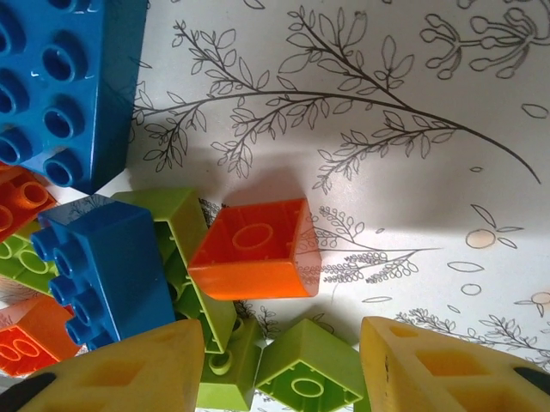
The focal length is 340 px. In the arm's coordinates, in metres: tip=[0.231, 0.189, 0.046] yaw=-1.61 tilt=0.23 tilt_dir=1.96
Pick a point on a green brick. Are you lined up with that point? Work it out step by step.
Green brick: pixel (310, 371)
Spot straight below the gripper: (300, 251)
Offset right in the image ≈ 0.008 m
Offset up in the image ≈ -0.044 m
Image right, in the arm's axes = (cos(yaw), sin(yaw)) = (cos(-1.61), sin(-1.61)) = (-0.039, -0.999)
Image up, in the arm's axes = (-sin(yaw), cos(yaw)) = (0.999, -0.039)
Move = offset right × image right + offset up × image up = 0.008 × (-0.039, -0.999) + (-0.044) × (0.999, -0.039) = (-0.044, -0.006) m
Goal = tip + move = (0.231, 0.189) + (-0.044, -0.006) = (0.187, 0.183) m
Length of the move = √((-0.044)² + (-0.006)²) = 0.044 m
Lined up (within 0.02 m)? 0.044 ≥ 0.02, so no
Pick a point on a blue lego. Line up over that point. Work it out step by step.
Blue lego: pixel (70, 51)
Spot straight below the gripper: (300, 251)
Offset right in the image ≈ -0.052 m
Offset up in the image ≈ 0.071 m
Image right, in the arm's axes = (cos(yaw), sin(yaw)) = (cos(-1.61), sin(-1.61)) = (-0.039, -0.999)
Image up, in the arm's axes = (-sin(yaw), cos(yaw)) = (0.999, -0.039)
Move = offset right × image right + offset up × image up = -0.052 × (-0.039, -0.999) + 0.071 × (0.999, -0.039) = (0.073, 0.049) m
Goal = tip + move = (0.231, 0.189) + (0.073, 0.049) = (0.304, 0.238) m
Length of the move = √(0.073² + 0.049²) = 0.088 m
Lined up already (within 0.02 m)? 0.088 ≥ 0.02, so no
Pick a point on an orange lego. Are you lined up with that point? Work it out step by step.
Orange lego: pixel (259, 251)
Spot straight below the gripper: (300, 251)
Offset right in the image ≈ -0.009 m
Offset up in the image ≈ 0.018 m
Image right, in the arm's axes = (cos(yaw), sin(yaw)) = (cos(-1.61), sin(-1.61)) = (-0.039, -0.999)
Image up, in the arm's axes = (-sin(yaw), cos(yaw)) = (0.999, -0.039)
Move = offset right × image right + offset up × image up = -0.009 × (-0.039, -0.999) + 0.018 × (0.999, -0.039) = (0.018, 0.008) m
Goal = tip + move = (0.231, 0.189) + (0.018, 0.008) = (0.249, 0.197) m
Length of the move = √(0.018² + 0.008²) = 0.01970 m
Lined up (within 0.02 m)? 0.01970 < 0.02, so yes
